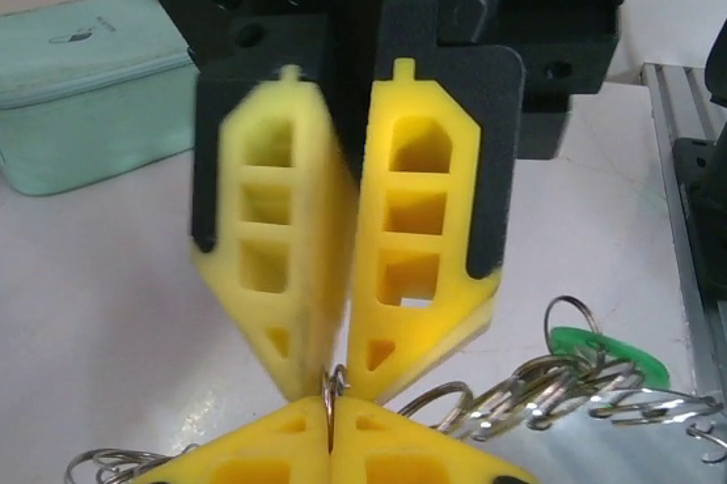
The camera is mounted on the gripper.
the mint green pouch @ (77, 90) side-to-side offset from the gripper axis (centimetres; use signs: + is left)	+18.9
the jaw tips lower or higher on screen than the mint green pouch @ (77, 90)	lower
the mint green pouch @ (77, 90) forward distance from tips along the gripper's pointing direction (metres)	0.324
